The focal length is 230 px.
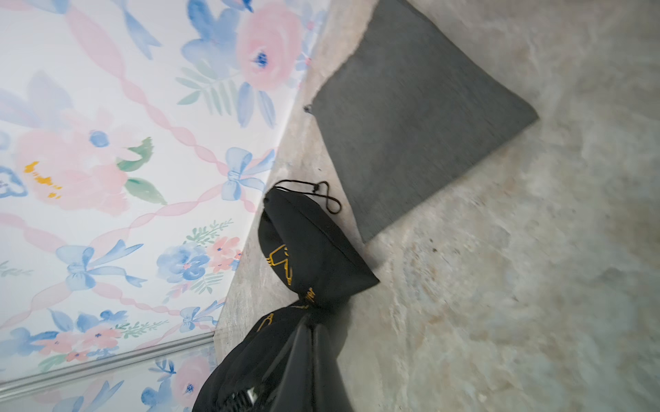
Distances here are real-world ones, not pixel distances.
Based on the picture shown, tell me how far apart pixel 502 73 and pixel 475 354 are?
0.855ft

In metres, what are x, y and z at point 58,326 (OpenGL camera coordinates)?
(-0.654, -0.286, -0.588)

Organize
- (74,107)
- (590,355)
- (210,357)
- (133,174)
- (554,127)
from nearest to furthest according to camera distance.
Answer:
(590,355), (554,127), (74,107), (133,174), (210,357)

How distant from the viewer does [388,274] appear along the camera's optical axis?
1.025 feet

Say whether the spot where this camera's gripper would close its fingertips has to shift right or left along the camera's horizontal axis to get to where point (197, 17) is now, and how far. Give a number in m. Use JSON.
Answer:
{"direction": "left", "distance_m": 0.187}

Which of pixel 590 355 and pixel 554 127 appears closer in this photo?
pixel 590 355

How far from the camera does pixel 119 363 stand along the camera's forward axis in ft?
2.518

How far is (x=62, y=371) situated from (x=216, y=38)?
0.986 meters

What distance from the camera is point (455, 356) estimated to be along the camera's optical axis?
238 mm

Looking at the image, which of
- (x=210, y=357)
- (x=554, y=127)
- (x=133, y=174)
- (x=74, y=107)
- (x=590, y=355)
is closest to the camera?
(x=590, y=355)

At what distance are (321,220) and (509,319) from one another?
240 millimetres

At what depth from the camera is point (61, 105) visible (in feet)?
1.172

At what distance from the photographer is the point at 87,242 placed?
1.609 feet

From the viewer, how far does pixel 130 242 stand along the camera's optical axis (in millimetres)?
530

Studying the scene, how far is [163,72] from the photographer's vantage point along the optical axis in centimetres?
38.8

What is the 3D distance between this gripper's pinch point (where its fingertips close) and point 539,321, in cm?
21.3

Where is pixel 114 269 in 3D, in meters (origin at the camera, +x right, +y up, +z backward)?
(-0.481, -0.142, -0.555)

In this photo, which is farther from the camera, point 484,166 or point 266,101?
point 266,101

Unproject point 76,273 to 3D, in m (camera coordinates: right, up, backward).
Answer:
(-0.541, -0.143, -0.523)

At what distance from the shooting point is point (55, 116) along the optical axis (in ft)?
1.187

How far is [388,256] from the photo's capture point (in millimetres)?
316

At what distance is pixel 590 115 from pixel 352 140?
0.806ft

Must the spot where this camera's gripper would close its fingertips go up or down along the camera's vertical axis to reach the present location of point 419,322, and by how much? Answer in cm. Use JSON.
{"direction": "down", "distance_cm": 7.8}

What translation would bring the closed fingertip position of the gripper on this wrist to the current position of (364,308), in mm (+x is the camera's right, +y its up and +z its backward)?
(72, -90, -247)

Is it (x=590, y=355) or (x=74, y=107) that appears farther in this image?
(x=74, y=107)

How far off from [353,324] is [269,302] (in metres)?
0.289

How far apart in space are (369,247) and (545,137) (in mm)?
219
